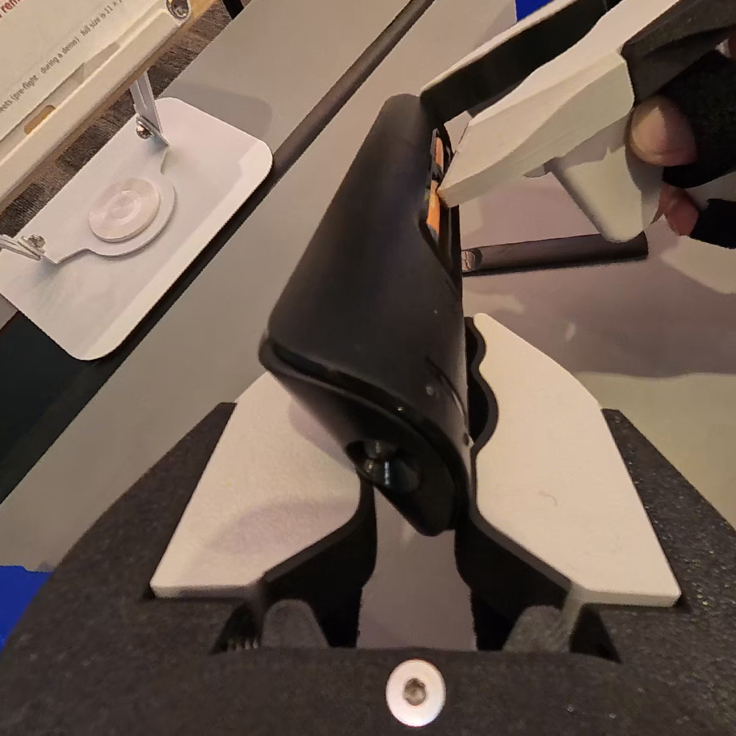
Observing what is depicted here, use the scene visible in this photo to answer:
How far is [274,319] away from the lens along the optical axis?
0.07 metres

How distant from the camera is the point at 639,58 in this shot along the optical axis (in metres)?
0.11

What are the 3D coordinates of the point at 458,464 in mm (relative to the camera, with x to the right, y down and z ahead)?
(13, 14, 69)

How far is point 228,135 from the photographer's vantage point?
1.410 feet

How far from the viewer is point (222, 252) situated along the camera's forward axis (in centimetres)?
39.3

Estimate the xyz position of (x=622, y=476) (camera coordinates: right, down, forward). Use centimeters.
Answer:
(4.2, 1.8, 7.7)

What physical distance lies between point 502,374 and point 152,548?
0.07m

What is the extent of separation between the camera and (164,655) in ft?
0.20

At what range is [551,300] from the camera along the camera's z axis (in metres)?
0.30

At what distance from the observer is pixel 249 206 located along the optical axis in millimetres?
405

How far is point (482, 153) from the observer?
12.7 cm

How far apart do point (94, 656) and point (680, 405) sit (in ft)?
0.96

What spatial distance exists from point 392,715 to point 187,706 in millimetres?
20

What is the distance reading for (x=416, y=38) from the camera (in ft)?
1.36

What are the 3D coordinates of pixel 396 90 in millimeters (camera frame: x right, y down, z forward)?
(25, -236, 402)
